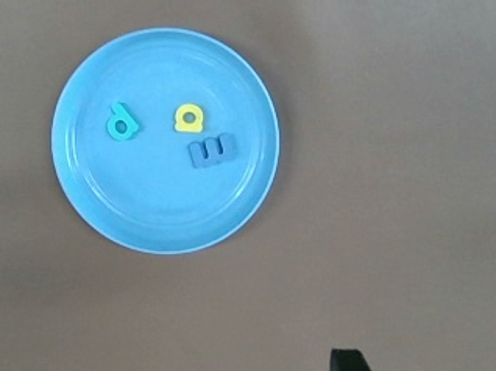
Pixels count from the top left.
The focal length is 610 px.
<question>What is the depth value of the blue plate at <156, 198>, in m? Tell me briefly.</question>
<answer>The blue plate at <156, 198> lies at roughly 0.550 meters from the camera.</answer>
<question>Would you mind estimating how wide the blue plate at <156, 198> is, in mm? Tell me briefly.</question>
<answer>The real width of the blue plate at <156, 198> is roughly 198 millimeters.</answer>
